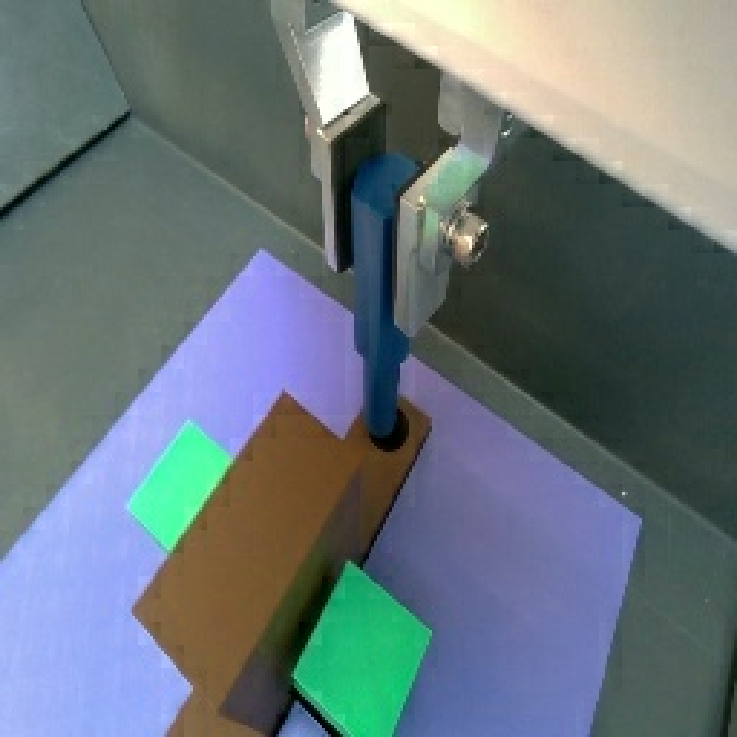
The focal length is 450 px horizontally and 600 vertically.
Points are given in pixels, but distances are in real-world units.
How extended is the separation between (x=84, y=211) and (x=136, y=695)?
0.305 metres

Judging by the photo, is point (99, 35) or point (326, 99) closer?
point (326, 99)

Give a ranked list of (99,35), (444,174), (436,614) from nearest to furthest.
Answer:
(444,174)
(436,614)
(99,35)

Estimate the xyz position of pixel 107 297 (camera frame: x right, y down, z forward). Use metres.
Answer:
(-0.185, -0.039, 0.327)

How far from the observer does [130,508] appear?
0.148m

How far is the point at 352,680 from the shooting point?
127 mm

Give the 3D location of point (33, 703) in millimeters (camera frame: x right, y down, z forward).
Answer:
(-125, 97, 171)

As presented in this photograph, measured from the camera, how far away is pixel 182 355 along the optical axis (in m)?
0.240

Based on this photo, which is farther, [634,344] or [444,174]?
[634,344]

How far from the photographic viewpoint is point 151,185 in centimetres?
37.9

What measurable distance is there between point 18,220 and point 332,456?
369mm

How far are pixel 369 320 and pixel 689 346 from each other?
18.3 centimetres

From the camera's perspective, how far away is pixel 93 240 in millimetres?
351

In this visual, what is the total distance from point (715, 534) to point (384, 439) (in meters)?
0.206

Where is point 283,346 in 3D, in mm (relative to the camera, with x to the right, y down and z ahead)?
(-41, -9, 243)

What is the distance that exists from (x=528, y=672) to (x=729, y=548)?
0.540 feet

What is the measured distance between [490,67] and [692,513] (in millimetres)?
277

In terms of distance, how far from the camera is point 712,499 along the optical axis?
0.254 metres

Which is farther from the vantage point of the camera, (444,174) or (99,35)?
(99,35)

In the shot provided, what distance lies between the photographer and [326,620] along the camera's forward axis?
0.134 meters

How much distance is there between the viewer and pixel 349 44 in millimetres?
123

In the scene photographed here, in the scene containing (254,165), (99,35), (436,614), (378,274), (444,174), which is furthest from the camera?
(99,35)

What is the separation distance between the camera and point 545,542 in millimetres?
199
